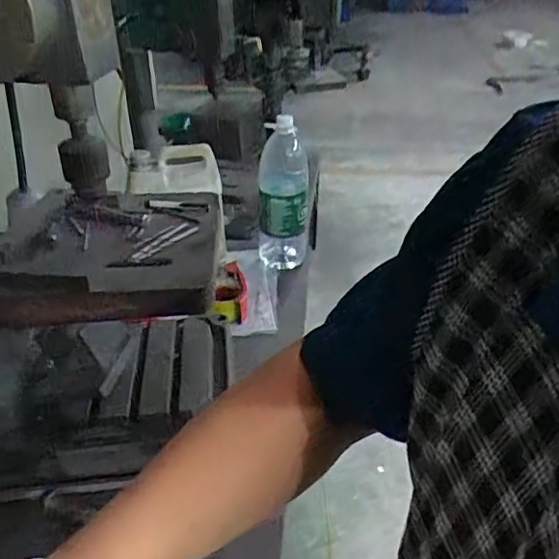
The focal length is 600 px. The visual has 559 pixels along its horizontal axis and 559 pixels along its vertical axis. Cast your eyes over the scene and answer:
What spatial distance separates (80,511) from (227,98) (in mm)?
1471

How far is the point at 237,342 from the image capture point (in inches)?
41.23

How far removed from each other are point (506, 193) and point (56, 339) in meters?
0.714

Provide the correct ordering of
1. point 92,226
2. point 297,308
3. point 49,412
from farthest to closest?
point 297,308, point 49,412, point 92,226

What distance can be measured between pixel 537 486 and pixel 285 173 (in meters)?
0.967

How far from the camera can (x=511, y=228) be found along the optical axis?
0.839 ft

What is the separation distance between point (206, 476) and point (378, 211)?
8.698 feet

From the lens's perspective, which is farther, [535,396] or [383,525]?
[383,525]

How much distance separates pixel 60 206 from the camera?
2.529ft

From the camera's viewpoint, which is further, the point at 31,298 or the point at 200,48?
the point at 200,48

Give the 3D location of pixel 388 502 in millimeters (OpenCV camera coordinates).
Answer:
(266, 543, 1454)

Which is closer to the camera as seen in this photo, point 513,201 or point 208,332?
point 513,201

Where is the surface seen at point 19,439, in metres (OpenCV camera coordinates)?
(-0.355, 0.218, 0.817)

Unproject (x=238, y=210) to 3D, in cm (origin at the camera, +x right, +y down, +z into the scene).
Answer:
(-11.6, -19.6, 169.7)

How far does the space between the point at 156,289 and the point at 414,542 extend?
0.456 metres

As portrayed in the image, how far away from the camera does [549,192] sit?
248 mm

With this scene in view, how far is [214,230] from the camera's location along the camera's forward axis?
0.820m

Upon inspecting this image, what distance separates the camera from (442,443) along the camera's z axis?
27.6 cm

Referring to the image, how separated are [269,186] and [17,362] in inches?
21.62

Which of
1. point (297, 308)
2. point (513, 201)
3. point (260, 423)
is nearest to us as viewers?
point (513, 201)

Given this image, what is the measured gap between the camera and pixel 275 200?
45.64 inches

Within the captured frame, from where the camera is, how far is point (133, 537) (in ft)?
1.100

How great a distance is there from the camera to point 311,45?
180.5 cm
